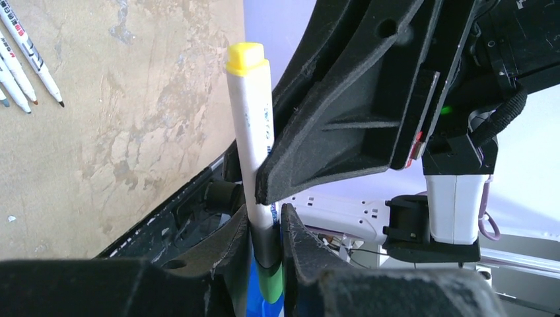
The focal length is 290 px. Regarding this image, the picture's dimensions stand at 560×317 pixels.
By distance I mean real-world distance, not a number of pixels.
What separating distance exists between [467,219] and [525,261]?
0.556 meters

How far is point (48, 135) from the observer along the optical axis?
27.7 centimetres

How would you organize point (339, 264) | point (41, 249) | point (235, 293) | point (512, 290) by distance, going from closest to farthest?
point (339, 264) < point (235, 293) < point (41, 249) < point (512, 290)

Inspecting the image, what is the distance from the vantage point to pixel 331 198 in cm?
49.0

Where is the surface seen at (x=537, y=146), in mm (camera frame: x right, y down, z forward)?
(590, -36, 654)

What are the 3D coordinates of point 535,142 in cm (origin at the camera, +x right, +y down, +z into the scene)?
(58.2, -4.3, 65.1)

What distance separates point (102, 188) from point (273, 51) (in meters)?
0.500

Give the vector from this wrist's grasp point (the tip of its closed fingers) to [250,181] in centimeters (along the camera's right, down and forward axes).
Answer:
(-0.4, -1.7, -4.8)

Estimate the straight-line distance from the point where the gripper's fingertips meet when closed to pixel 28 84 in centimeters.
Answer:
25.6

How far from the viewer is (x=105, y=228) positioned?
1.165 ft

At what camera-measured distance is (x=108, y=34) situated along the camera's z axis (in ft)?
1.059

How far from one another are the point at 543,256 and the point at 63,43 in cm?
109.3

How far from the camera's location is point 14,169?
0.253m

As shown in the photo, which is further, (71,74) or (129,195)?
(129,195)

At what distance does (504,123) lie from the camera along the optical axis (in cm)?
20.5

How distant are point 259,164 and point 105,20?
1.096ft

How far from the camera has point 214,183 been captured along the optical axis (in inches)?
21.72

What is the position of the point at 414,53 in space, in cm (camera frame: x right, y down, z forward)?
(5.8, -4.7, 12.4)

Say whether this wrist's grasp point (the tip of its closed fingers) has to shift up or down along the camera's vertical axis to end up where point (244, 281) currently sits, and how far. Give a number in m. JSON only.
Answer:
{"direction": "down", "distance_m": 0.027}

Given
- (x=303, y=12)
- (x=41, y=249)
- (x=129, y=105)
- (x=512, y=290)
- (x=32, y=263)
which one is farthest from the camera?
(x=512, y=290)

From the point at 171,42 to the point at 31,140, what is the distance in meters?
0.235

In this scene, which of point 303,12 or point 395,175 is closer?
point 303,12

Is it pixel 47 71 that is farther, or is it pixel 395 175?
pixel 395 175

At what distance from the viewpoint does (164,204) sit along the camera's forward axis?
0.459m

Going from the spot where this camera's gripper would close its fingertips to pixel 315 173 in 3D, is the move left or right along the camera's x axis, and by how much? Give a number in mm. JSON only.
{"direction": "right", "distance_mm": 21}

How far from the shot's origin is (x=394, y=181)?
2.526ft

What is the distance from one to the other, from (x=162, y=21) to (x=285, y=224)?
1.320 ft
